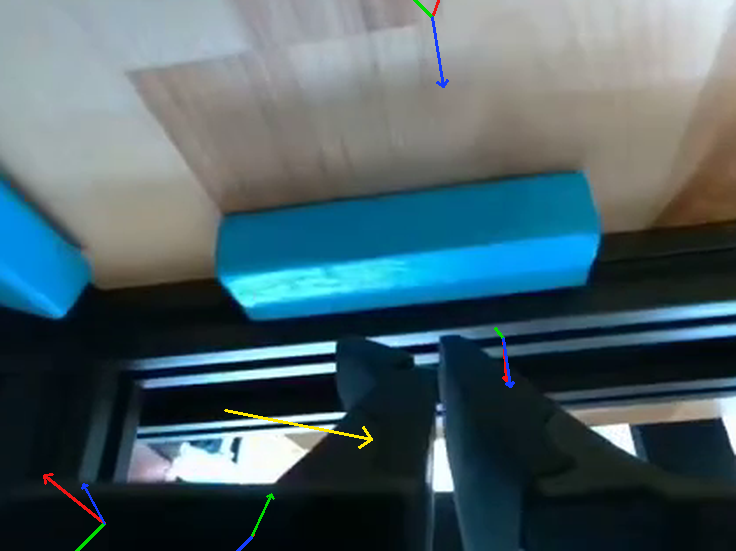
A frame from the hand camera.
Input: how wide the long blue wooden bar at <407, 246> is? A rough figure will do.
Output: I'd put it at 25 mm.
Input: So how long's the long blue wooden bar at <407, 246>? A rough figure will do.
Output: Probably 76 mm.
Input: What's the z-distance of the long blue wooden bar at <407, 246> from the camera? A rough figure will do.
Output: Around 112 mm.
